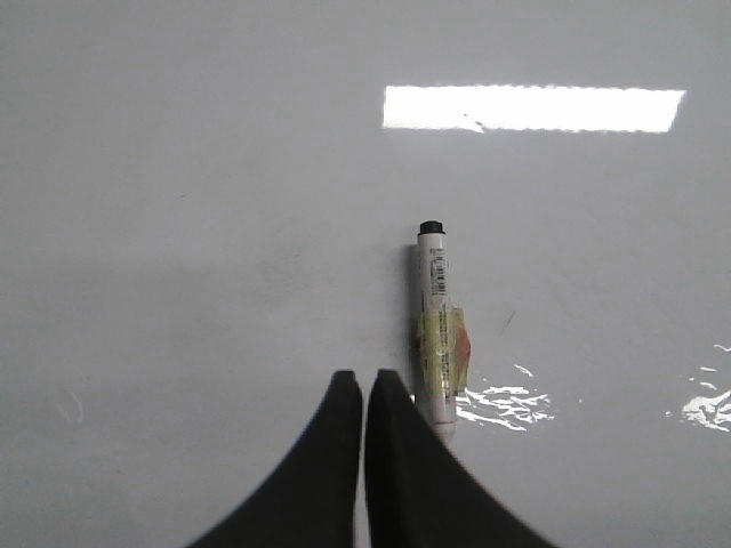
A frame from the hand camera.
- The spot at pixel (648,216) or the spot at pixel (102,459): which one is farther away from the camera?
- The spot at pixel (648,216).
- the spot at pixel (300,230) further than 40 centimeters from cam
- No.
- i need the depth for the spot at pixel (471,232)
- About 33.1 centimeters.
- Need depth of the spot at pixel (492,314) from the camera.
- About 32.4 centimeters.
